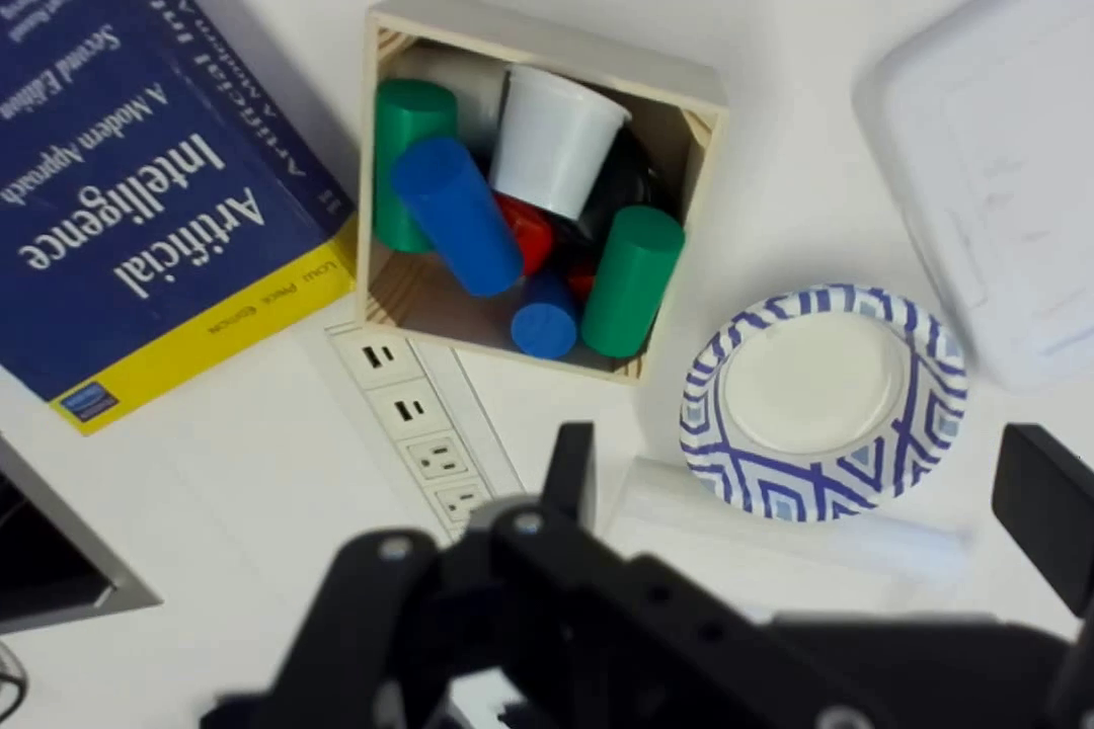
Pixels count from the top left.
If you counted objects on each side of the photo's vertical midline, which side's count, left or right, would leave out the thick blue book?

Right

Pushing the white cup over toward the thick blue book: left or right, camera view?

Left

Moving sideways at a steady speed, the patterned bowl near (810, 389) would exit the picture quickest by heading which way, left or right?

Right

